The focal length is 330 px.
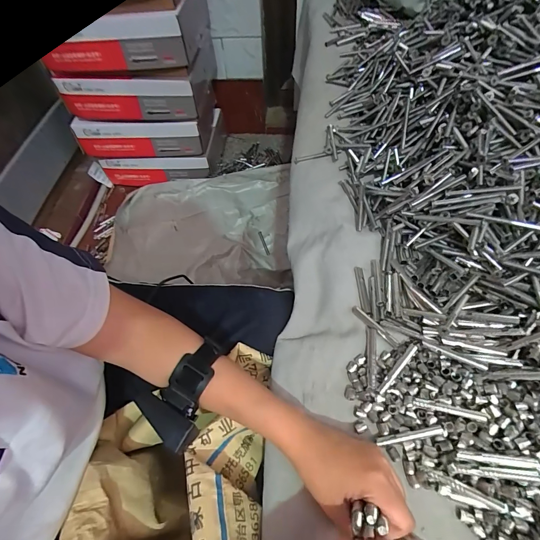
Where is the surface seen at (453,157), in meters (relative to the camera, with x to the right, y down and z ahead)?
(0.253, -0.156, 0.453)

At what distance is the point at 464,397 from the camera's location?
0.34 metres

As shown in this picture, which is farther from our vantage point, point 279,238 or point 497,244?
point 279,238

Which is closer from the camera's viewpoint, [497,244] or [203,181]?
[497,244]

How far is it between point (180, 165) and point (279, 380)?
3.002 ft

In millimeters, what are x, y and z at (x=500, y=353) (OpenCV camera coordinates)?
(249, 90, 354)

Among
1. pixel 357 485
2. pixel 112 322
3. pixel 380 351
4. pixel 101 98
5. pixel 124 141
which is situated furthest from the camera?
pixel 124 141

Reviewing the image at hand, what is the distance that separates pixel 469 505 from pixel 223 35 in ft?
3.86

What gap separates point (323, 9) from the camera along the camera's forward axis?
0.86 metres

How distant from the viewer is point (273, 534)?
304mm

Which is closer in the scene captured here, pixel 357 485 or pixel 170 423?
pixel 357 485

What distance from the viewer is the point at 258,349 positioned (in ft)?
1.35

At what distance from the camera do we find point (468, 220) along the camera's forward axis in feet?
1.31

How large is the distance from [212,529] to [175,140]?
0.98 metres

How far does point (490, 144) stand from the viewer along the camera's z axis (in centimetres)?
44.5

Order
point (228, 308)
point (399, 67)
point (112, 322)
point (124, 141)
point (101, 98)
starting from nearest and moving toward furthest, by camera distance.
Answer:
point (112, 322)
point (228, 308)
point (399, 67)
point (101, 98)
point (124, 141)

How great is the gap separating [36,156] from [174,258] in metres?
0.57

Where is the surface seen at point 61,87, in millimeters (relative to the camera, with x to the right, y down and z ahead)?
(-560, -488, 880)

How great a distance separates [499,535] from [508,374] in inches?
5.57

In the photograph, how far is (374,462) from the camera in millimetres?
288

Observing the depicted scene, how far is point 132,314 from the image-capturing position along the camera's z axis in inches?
12.70

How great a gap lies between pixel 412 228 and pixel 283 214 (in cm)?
55.8

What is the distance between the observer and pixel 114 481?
1.259ft
